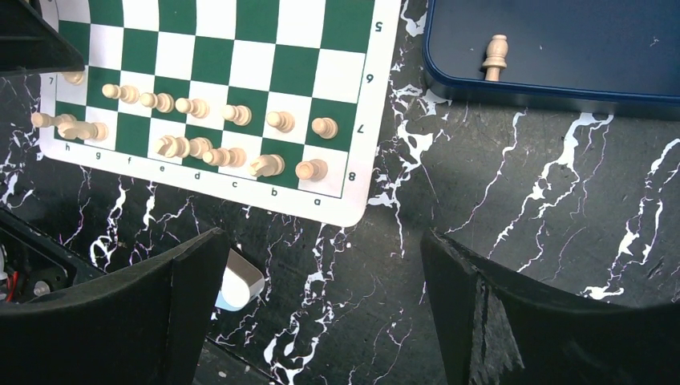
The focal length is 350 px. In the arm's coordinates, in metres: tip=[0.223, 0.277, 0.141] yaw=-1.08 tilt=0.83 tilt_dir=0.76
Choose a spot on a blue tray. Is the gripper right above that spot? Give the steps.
Blue tray: at (593, 58)
Spot straight below the gripper: (373, 206)
Gap right in the image ≈ 0.145 m
Gap up in the image ≈ 0.101 m
Image right, in the arm's axes = (cos(yaw), sin(yaw)) = (cos(-1.08), sin(-1.08)) = (0.471, -0.882)
Image up, in the arm's axes = (-sin(yaw), cos(yaw)) = (0.882, 0.471)
Move = gap right × image right + gap up × image up = 0.145 × (0.471, -0.882) + 0.101 × (0.882, 0.471) = (0.157, -0.080) m
New position = tip + move = (0.223, 0.277) + (0.157, -0.080) = (0.380, 0.197) m
Distance to move = √(0.157² + (-0.080)²) = 0.176 m
Lined up (within 0.02 m)? 0.176 ≥ 0.02, so no
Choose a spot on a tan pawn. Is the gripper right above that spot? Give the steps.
Tan pawn: at (324, 126)
Spot straight below the gripper: (373, 206)
Gap right in the image ≈ -0.031 m
Gap up in the image ≈ 0.059 m
Image right, in the arm's axes = (cos(yaw), sin(yaw)) = (cos(-1.08), sin(-1.08)) = (0.471, -0.882)
Image up, in the arm's axes = (-sin(yaw), cos(yaw)) = (0.882, 0.471)
Move = gap right × image right + gap up × image up = -0.031 × (0.471, -0.882) + 0.059 × (0.882, 0.471) = (0.037, 0.055) m
New position = tip + move = (0.223, 0.277) + (0.037, 0.055) = (0.260, 0.332) m
Distance to move = √(0.037² + 0.055²) = 0.066 m
Lined up (within 0.02 m)? 0.066 ≥ 0.02, so no
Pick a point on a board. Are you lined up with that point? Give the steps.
Board: at (270, 55)
Spot straight below the gripper: (373, 206)
Gap right in the image ≈ -0.081 m
Gap up in the image ≈ 0.119 m
Image right, in the arm's axes = (cos(yaw), sin(yaw)) = (cos(-1.08), sin(-1.08)) = (0.471, -0.882)
Image up, in the arm's axes = (-sin(yaw), cos(yaw)) = (0.882, 0.471)
Move = gap right × image right + gap up × image up = -0.081 × (0.471, -0.882) + 0.119 × (0.882, 0.471) = (0.067, 0.127) m
New position = tip + move = (0.223, 0.277) + (0.067, 0.127) = (0.290, 0.404) m
Distance to move = √(0.067² + 0.127²) = 0.144 m
Lined up (within 0.02 m)? 0.144 ≥ 0.02, so no
